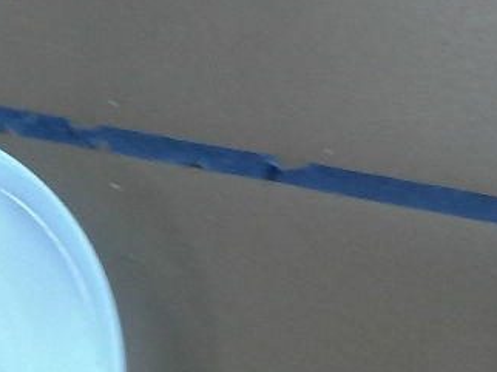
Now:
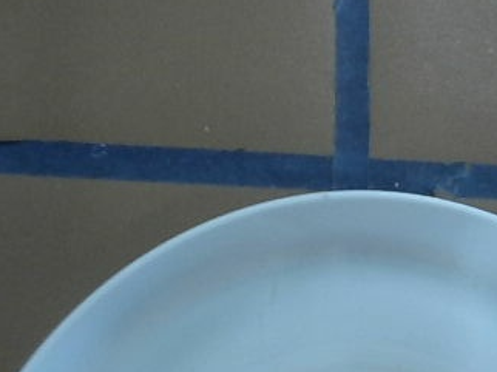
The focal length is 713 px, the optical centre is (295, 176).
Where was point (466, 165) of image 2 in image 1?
[31, 113]
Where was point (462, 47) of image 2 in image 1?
[54, 26]
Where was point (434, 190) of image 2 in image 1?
[3, 128]
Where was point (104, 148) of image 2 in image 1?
out of view
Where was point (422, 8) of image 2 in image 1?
out of view
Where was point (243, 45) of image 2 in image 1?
out of view
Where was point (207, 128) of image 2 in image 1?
out of view
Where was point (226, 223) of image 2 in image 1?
out of view
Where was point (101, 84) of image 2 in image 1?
out of view
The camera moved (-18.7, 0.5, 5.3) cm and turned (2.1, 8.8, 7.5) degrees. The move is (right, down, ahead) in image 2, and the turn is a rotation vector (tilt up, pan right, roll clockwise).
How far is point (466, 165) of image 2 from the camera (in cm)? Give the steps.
Match in image 1: (31, 113)
Lens distortion: small
Without the rotation = (31, 113) rotated by (-2.1, -8.8, -7.5) degrees = (-106, 181)
Disparity in x = -106 − 466 = -572 px
Pixels from centre = -106 − 295 = -401 px
Depth = (focal length × move right − pixels from centre × move ahead) ÷ disparity = (713 × (-18.7) − (-401) × 5.3) ÷ (-572) = (-13333.1 − (-2125.3)) ÷ (-572) = -11207.8 ÷ (-572) = 19.6 cm
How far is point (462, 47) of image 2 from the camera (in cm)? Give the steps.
Match in image 1: (54, 26)
Lens distortion: small
Without the rotation = (54, 26) rotated by (-2.1, -8.8, -7.5) degrees = (-91, 86)
Disparity in x = -91 − 462 = -553 px
Pixels from centre = -91 − 295 = -386 px
Depth = (focal length × move right − pixels from centre × move ahead) ÷ disparity = (713 × (-18.7) − (-386) × 5.3) ÷ (-553) = (-13333.1 − (-2045.8)) ÷ (-553) = -11287.3 ÷ (-553) = 20.4 cm
